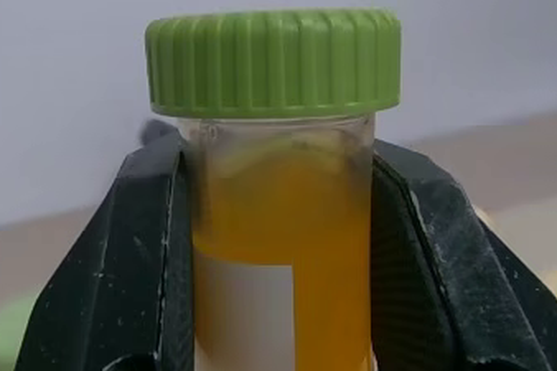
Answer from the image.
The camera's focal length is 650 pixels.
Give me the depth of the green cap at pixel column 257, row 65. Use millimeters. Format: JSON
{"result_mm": 73}
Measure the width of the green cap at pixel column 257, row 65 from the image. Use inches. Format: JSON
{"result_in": 0.5}
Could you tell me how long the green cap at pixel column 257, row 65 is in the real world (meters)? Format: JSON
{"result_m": 0.032}
